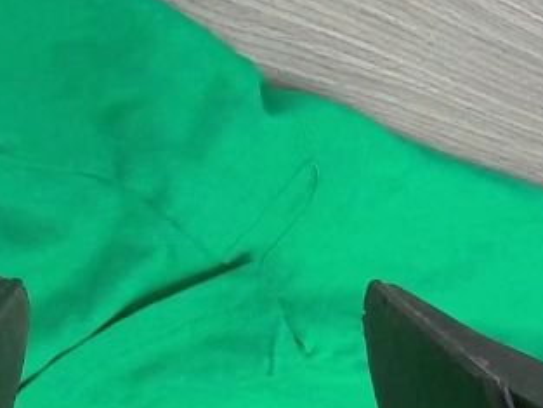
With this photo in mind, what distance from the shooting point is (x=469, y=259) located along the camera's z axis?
363 mm

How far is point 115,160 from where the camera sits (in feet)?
0.818

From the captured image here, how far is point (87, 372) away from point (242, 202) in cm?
9.3

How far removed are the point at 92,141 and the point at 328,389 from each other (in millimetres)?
181

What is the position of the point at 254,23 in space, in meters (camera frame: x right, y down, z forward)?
(-0.008, -0.075, 0.284)

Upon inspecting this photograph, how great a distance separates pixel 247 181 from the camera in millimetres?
265

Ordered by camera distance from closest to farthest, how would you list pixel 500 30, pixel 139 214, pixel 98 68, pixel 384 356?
pixel 384 356, pixel 98 68, pixel 139 214, pixel 500 30

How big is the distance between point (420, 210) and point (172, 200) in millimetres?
131

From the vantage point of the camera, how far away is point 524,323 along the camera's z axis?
15.83 inches

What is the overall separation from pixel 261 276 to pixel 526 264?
0.176 metres

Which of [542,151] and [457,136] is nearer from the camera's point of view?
[457,136]

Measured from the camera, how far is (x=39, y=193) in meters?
0.242

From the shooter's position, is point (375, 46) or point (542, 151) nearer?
point (375, 46)

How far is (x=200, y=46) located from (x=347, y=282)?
138mm

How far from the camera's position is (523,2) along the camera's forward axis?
351 millimetres

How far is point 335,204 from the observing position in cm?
30.1

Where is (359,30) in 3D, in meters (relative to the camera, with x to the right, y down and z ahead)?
(0.039, -0.077, 0.310)

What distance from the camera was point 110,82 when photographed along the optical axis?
0.236m

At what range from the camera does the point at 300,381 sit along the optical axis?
33.6cm

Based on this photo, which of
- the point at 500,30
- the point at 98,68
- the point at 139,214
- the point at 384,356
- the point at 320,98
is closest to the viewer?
the point at 384,356

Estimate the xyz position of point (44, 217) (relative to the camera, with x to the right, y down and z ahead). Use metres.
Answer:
(-0.084, 0.005, 0.244)

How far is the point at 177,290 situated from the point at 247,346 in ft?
0.123
